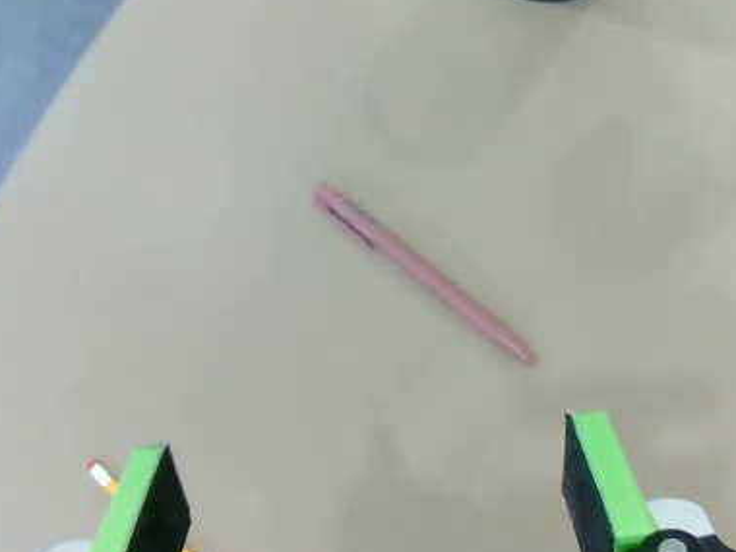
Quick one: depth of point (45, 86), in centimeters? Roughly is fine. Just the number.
190
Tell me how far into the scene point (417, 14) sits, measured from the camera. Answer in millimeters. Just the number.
371
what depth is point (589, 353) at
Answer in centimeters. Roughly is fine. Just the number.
30
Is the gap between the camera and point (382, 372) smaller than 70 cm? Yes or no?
Yes.
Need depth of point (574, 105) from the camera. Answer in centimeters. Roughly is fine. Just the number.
33
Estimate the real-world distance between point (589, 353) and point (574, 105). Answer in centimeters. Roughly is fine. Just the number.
12
